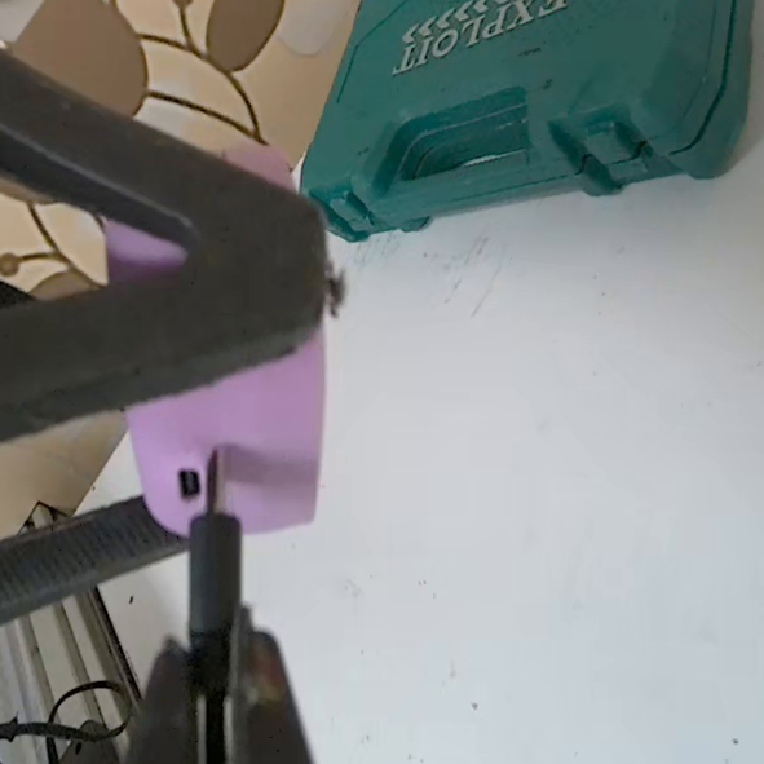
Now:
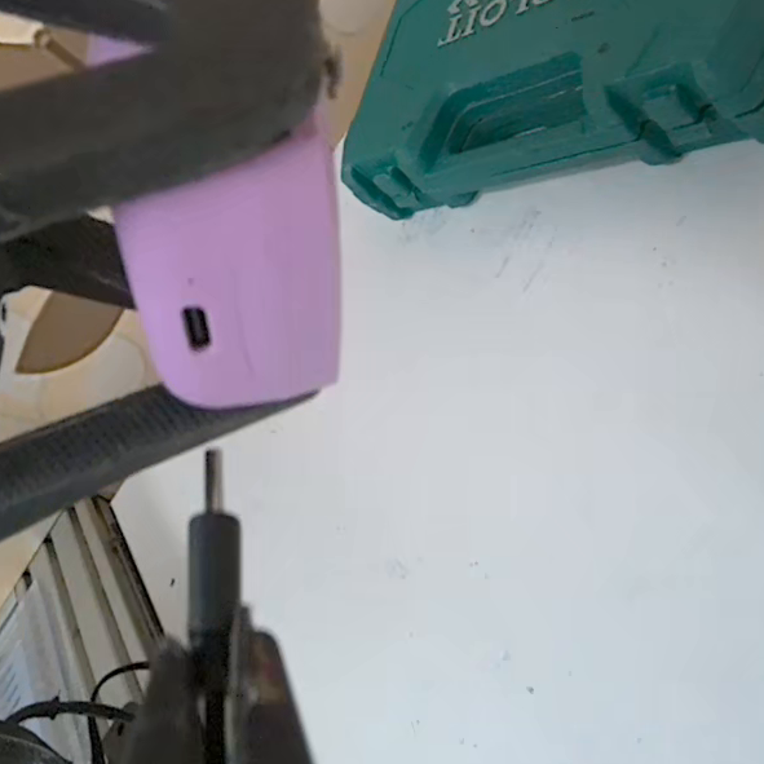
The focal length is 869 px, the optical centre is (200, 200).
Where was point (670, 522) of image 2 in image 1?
[605, 544]
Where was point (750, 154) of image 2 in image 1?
[684, 186]
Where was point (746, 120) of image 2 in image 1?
[680, 157]
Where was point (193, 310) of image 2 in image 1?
moved
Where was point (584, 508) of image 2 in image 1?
[526, 529]
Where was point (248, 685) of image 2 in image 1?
on the gripper
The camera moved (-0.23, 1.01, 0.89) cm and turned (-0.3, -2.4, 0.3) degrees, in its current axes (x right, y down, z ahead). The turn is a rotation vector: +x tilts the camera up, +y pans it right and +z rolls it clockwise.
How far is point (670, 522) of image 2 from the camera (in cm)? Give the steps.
In image 1: (605, 544)
Lens distortion: small, but non-square pixels can throw off triangulation
Depth by eye ≈ 31.0 cm
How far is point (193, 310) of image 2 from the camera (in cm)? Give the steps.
In image 1: it moved, so can't triangulate
Depth by eye ≈ 11.2 cm
